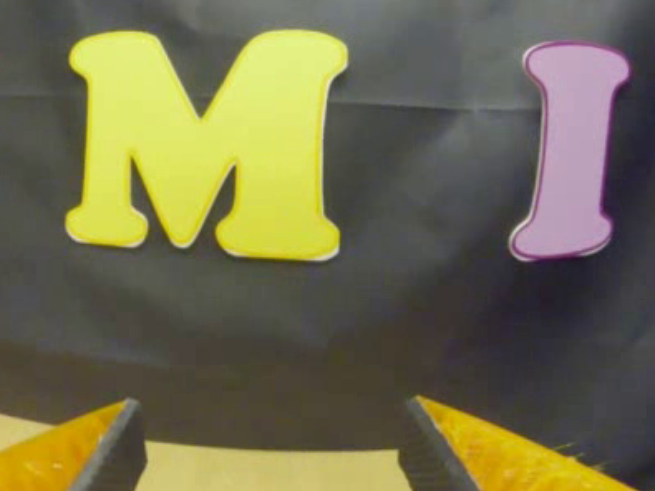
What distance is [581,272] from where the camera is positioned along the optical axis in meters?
0.629

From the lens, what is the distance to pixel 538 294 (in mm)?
629

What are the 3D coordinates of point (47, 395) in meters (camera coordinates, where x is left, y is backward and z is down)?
(0.364, -0.630, 0.232)

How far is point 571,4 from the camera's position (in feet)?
1.846

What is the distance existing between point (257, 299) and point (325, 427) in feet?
0.698

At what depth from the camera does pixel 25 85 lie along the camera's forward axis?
0.560 m

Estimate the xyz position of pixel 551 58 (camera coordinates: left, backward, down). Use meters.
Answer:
(-0.269, -0.573, -0.243)

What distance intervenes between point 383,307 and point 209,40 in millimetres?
391

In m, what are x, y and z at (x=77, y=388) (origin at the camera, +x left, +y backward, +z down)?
(0.315, -0.627, 0.214)

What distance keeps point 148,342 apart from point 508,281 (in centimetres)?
43.3

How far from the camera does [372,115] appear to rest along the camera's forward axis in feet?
1.892

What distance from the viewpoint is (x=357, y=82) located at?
0.571 metres

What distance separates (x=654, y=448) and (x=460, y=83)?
70.9 centimetres

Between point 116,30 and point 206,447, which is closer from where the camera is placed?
point 116,30

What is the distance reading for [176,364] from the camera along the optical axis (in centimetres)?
62.1

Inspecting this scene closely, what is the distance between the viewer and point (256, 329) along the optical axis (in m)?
0.612

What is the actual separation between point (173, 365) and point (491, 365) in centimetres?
38.8

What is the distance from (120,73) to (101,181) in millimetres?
142

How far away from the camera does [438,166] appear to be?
0.588 m
